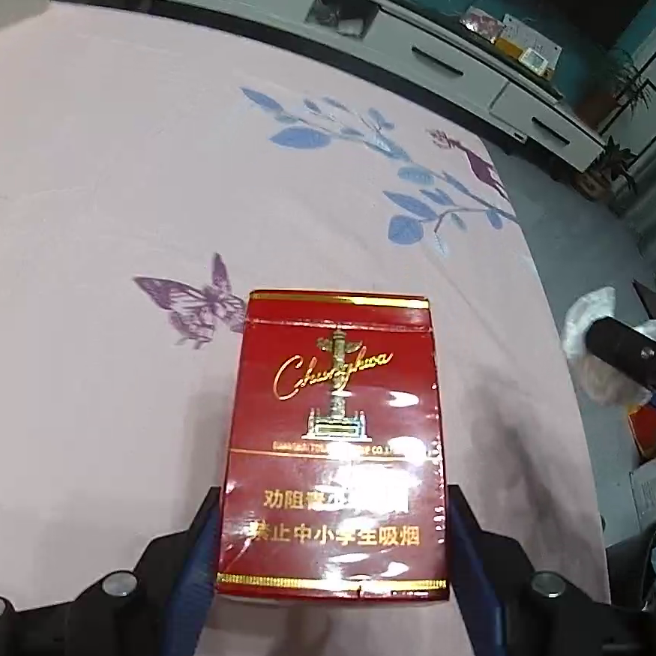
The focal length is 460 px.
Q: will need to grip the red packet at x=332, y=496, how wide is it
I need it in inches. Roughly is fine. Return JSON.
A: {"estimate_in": 2}
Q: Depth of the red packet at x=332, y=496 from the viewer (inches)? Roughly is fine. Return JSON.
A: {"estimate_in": 4}
